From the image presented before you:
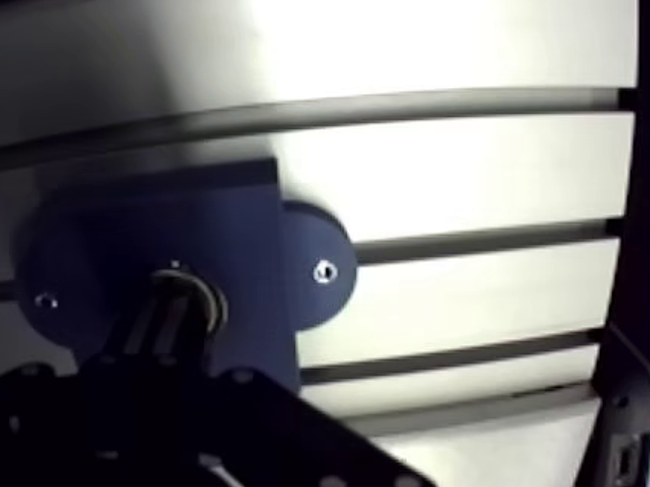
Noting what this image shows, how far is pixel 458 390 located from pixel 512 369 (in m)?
0.02

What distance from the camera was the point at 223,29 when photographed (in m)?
0.16

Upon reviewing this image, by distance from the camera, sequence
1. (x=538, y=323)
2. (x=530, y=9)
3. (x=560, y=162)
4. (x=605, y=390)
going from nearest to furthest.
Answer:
(x=530, y=9)
(x=560, y=162)
(x=538, y=323)
(x=605, y=390)

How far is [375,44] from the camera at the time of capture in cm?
17.0

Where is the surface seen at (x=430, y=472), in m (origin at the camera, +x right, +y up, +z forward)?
(0.047, -0.098, 0.235)

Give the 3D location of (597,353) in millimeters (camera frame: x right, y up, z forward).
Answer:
(127, -49, 246)

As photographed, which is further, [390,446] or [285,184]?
[390,446]

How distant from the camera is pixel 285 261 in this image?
174 millimetres

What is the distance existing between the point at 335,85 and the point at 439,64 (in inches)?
1.32

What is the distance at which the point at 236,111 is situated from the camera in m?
0.18

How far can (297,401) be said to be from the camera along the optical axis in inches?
4.72

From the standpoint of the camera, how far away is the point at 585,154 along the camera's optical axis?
193 mm

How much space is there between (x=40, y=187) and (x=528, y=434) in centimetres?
21.5

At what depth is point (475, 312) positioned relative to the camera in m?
0.22

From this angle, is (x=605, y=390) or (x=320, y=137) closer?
(x=320, y=137)

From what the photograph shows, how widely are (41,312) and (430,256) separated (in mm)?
138

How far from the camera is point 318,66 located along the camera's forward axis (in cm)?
17.2

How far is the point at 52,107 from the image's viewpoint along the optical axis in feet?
0.55

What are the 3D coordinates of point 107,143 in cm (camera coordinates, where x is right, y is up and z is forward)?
(-7.0, 3.3, 17.8)

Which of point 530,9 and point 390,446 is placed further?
point 390,446

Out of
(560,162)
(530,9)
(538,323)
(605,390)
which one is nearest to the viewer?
(530,9)

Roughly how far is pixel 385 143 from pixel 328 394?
0.10 meters
